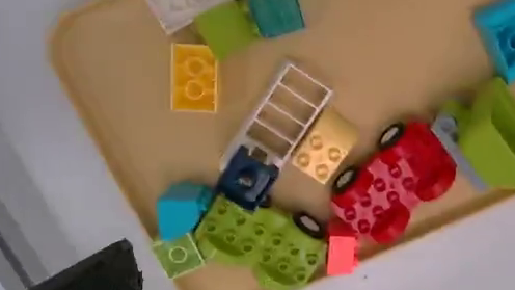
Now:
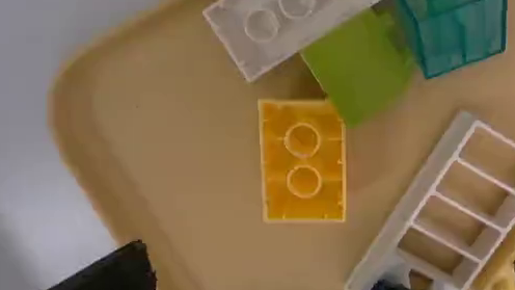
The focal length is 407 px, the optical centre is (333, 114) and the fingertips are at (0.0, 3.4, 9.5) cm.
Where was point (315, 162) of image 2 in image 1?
[200, 80]
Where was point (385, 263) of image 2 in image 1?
[240, 142]
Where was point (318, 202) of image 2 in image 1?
[201, 101]
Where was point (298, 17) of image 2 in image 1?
[195, 1]
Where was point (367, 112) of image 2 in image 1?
[226, 52]
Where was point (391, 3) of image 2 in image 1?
out of view
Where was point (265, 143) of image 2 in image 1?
[174, 68]
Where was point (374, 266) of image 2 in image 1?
[234, 144]
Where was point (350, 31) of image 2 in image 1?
[222, 11]
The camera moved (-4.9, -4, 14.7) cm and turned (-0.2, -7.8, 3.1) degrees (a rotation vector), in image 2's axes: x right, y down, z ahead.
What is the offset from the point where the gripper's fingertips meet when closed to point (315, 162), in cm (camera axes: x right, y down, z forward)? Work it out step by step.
Same point in image 1: (200, 80)
Lens distortion: small
Corrected for the turn = (200, 80) rotated by (0.2, 7.8, -3.1) degrees = (257, 85)
Parallax in y = 85 - 162 = -77 px
Pixels from centre = 85 - 114 = -29 px
Depth = (focal length · move down - pixels from centre · move ahead) / parallax = (407 · (-4) - (-29) · 14.7) / (-77) = (-1628 - (-426.3)) / (-77) = -1201.7 / (-77) = 15.6 cm
Right of the camera = (x - centre x) · depth / focal length = (315 - 333) · 15.6 / 407 = -0.7 cm
Down from the camera = (y - centre y) · depth / focal length = (162 - 114) · 15.6 / 407 = 1.8 cm
From the fingertips = (right, down, depth) - fingertips = (-0.7, 1.8, 15.6) - (0.0, 3.4, 9.5) = (-0.7, -1.6, 6.1) cm
Between the fingers? no
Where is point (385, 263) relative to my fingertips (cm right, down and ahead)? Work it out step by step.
Same point in image 1: (240, 142)
Lens distortion: small
Corrected for the turn = (240, 142) rotated by (0.2, 7.8, -3.1) degrees = (298, 143)
Parallax in y = 143 - 263 = -120 px
Pixels from centre = 143 - 114 = 29 px
Depth = (focal length · move down - pixels from centre · move ahead) / parallax = (407 · (-4) - 29 · 14.7) / (-120) = (-1628 - 426.3) / (-120) = -2054.3 / (-120) = 17.1 cm
Right of the camera = (x - centre x) · depth / focal length = (385 - 333) · 17.1 / 407 = 2.2 cm
Down from the camera = (y - centre y) · depth / focal length = (263 - 114) · 17.1 / 407 = 6.3 cm
From the fingertips = (right, down, depth) - fingertips = (2.2, 6.3, 17.1) - (0.0, 3.4, 9.5) = (2.2, 2.9, 7.6) cm
Between the fingers? no
